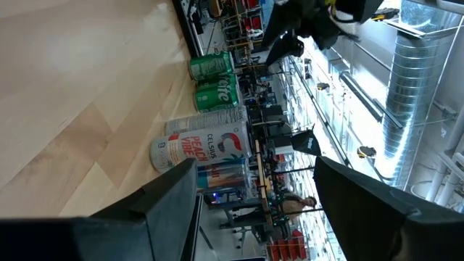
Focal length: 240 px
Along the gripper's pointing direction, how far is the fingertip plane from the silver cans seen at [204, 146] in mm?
223 mm ahead.
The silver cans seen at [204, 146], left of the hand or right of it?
Left, that's it.
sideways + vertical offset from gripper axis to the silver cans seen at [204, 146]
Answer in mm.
Shift 46 mm to the left and 88 mm down.
